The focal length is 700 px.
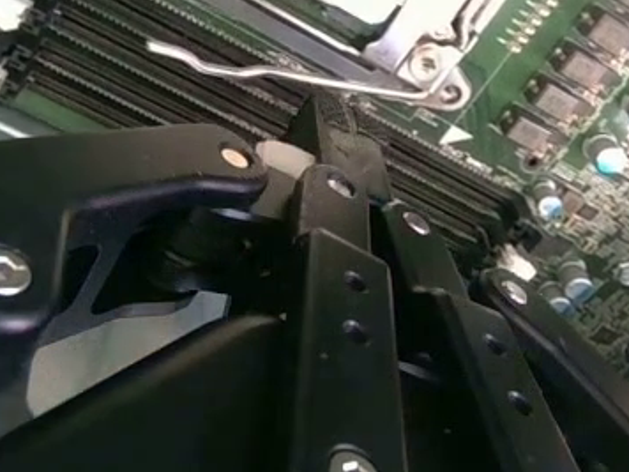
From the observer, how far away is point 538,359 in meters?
0.109

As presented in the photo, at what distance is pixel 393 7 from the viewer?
161mm

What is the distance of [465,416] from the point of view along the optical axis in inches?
3.35

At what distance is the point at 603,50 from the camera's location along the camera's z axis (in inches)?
6.69

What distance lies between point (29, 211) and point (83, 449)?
0.029 metres

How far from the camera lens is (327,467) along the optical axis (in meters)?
0.065

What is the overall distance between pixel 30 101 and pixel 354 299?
130mm

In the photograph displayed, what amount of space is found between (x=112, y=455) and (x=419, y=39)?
0.439 ft

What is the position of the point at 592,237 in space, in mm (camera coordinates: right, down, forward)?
(82, 0, 210)

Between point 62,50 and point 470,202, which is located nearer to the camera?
point 62,50

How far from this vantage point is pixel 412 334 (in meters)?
0.104

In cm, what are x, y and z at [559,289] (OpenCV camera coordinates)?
(7.4, 1.6, 21.6)

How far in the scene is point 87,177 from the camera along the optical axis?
8.7 centimetres

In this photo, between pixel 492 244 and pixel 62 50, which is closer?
pixel 62 50

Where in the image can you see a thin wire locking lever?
(255, 71)

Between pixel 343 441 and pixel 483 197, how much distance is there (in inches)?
5.51

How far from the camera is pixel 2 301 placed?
6.6cm
